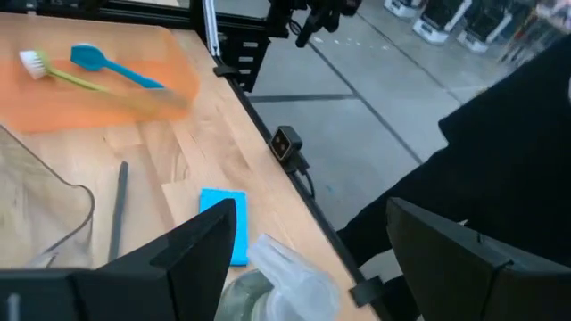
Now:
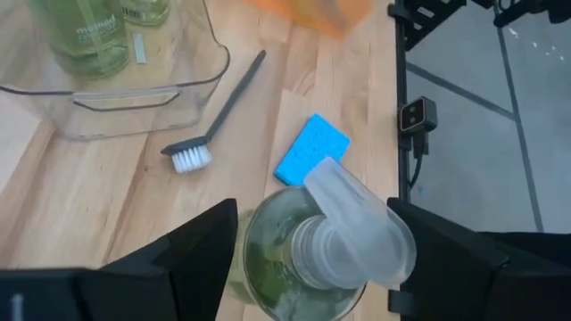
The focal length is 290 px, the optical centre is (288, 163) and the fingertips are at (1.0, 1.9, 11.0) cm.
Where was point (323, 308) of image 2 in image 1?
out of view
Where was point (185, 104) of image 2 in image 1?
[68, 256]
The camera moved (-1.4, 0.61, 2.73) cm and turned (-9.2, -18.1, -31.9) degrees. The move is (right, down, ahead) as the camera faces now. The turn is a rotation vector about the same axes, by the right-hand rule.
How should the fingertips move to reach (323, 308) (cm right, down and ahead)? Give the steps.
Same point in image 1: out of view, so can't triangulate
Depth by eye ≈ 9.9 cm
Right of the camera = (x - centre x) · depth / focal length = (323 - 288) · 9.9 / 290 = 1.2 cm
Down from the camera = (y - centre y) · depth / focal length = (308 - 163) · 9.9 / 290 = 5.0 cm
From the fingertips = (right, down, depth) - fingertips = (1.2, 5.0, 9.9) - (1.0, 1.9, 11.0) = (0.2, 3.1, -1.1) cm
Between the fingers? no
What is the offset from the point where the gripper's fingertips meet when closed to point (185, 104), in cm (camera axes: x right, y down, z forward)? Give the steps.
Same point in image 1: (68, 256)
Lens distortion: small
Without the rotation = (68, 256) rotated by (9.2, 18.1, 31.9) degrees = (184, 113)
Parallax in y = 113 - 104 = 9 px, too small to triangulate
Depth by eye ≈ 27.4 cm
Right of the camera = (x - centre x) · depth / focal length = (185 - 288) · 27.4 / 290 = -9.7 cm
Down from the camera = (y - centre y) · depth / focal length = (104 - 163) · 27.4 / 290 = -5.6 cm
From the fingertips = (right, down, depth) - fingertips = (-9.7, -5.6, 27.4) - (1.0, 1.9, 11.0) = (-10.7, -7.5, 16.4) cm
Between the fingers? no
